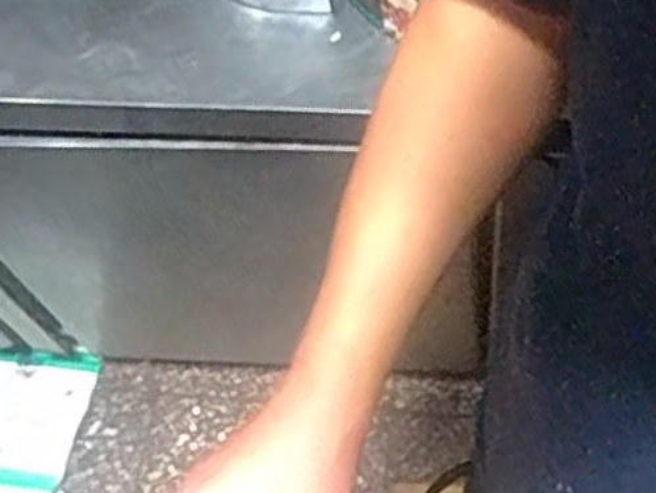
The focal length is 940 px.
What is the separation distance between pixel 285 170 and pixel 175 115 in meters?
0.132

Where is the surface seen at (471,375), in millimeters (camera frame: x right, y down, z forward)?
(229, 205, 1482)

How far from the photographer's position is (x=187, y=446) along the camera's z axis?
61.25 inches

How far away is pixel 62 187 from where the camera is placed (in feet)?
3.609

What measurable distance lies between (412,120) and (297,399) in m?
0.159

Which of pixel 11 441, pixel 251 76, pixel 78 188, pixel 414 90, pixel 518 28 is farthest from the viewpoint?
pixel 11 441

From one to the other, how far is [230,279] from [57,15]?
1.394 ft

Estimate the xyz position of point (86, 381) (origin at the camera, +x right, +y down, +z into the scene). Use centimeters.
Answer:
(-40.2, 22.6, 161.3)

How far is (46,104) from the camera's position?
3.016ft

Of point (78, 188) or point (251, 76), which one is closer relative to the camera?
point (251, 76)

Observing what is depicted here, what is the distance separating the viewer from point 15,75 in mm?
917

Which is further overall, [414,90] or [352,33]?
[352,33]

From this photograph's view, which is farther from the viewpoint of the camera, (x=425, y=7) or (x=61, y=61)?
(x=61, y=61)

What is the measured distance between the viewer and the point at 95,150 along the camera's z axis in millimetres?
1007

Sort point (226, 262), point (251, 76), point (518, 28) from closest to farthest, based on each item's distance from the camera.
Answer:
point (518, 28), point (251, 76), point (226, 262)

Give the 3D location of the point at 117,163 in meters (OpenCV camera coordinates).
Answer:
(-0.224, -0.089, 1.027)

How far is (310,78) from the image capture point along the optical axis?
35.14 inches

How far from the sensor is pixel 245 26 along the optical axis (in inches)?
37.01

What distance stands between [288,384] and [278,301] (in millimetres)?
775

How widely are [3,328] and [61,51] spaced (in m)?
0.745

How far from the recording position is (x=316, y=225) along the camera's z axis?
3.512 ft

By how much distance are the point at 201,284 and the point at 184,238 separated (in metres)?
0.125

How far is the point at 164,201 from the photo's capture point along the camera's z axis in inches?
43.20
